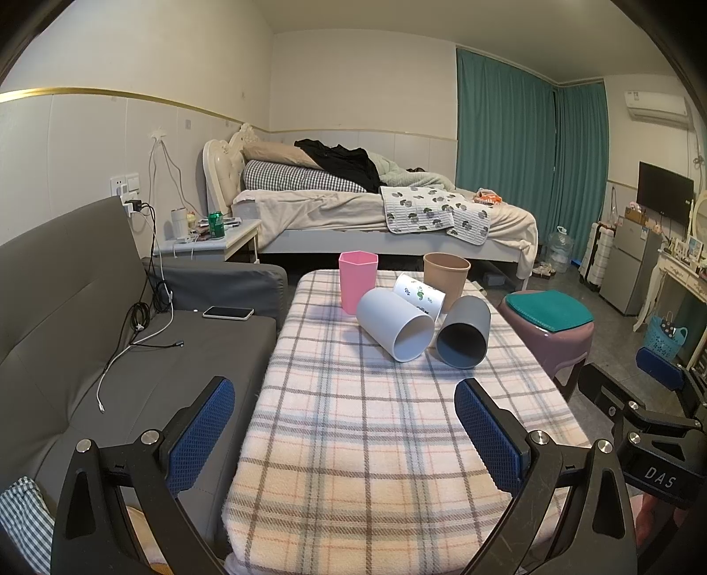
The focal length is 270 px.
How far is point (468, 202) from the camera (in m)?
1.491
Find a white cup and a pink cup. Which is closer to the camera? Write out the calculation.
White cup: at (374, 312), depth ≈ 36.5 cm
Pink cup: at (357, 268), depth ≈ 41.8 cm
Comparison: 36.5 < 41.8
Answer: white cup
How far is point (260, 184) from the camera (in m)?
1.565
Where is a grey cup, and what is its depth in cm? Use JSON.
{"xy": [462, 338], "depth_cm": 39.0}
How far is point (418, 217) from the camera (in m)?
1.462
